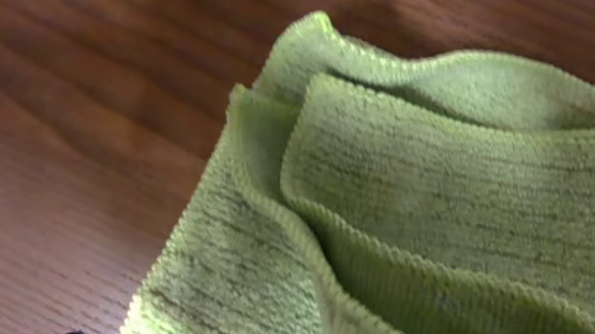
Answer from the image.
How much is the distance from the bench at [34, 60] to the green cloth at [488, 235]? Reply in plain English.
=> Straight-line distance, the bench at [34, 60] to the green cloth at [488, 235]: 17.3cm.
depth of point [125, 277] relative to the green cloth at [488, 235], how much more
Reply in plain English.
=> Along the optical axis, point [125, 277] is offset behind the green cloth at [488, 235] by 3.2cm.
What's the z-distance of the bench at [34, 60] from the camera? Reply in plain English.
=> From the viewpoint of this photo, the bench at [34, 60] is 18.6cm away.
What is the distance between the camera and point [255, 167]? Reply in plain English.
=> From the lens, point [255, 167] is about 14.8cm away.
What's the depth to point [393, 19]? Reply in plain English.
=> From the viewpoint of this photo, point [393, 19] is 17.5cm away.
